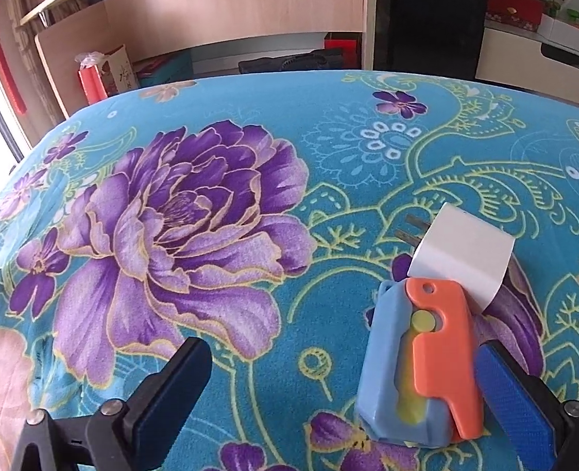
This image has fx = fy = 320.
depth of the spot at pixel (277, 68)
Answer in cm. 90.9 cm from the camera.
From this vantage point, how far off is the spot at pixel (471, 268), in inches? 4.6 in.
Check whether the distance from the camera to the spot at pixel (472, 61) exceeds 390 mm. yes
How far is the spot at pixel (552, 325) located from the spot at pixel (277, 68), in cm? approx 99.7 cm
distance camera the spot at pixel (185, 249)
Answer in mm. That's 173 mm.
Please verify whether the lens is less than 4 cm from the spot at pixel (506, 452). no
